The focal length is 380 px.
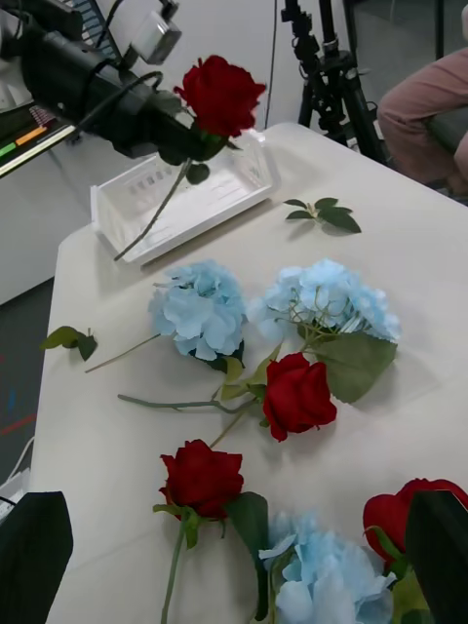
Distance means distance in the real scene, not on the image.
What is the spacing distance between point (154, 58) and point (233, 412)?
0.402 meters

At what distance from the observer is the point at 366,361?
0.437 meters

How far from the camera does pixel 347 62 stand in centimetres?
103.0

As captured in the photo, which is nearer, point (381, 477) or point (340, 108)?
point (381, 477)

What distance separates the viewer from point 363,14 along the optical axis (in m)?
2.125

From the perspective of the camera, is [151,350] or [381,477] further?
[151,350]

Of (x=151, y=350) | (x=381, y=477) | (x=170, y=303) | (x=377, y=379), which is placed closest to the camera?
(x=381, y=477)

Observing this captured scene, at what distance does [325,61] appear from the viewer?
1032 mm

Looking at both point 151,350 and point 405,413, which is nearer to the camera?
point 405,413

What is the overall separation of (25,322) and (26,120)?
123.1 centimetres

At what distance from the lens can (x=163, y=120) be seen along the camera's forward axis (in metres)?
0.407

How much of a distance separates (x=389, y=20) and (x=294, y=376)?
8.029 ft

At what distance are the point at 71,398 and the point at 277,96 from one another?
2.315 m

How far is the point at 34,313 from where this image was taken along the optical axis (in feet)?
8.142

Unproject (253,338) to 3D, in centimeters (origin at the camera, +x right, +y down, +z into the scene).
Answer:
(3.5, 3.6, 53.7)

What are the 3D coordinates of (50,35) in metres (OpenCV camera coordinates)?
(-0.188, -0.292, 0.397)

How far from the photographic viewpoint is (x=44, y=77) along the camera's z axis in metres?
0.399

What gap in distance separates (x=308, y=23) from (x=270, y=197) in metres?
0.479

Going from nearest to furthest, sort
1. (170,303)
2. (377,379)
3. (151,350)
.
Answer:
(377,379) → (170,303) → (151,350)

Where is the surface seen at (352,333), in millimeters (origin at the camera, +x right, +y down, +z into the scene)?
(145, 24, 452)

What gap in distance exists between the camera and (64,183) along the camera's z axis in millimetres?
2254

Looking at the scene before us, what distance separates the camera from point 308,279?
46.3 centimetres

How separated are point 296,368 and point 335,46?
1.020 meters
